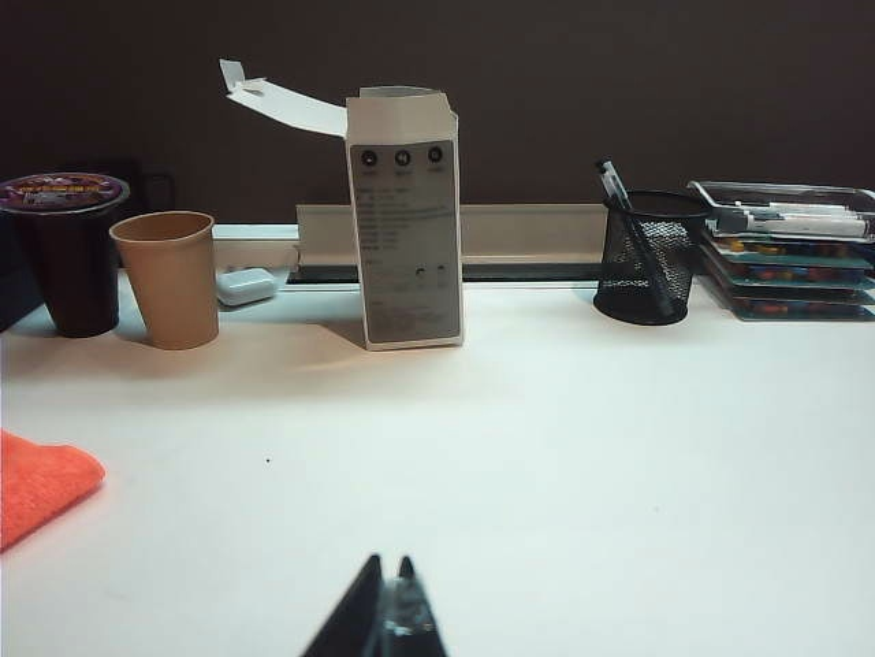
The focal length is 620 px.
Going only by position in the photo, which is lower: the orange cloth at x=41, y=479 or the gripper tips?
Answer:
The gripper tips.
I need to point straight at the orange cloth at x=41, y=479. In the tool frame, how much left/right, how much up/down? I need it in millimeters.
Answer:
207 millimeters left, then 149 millimeters down.
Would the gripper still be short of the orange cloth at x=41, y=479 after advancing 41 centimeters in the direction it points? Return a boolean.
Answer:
False
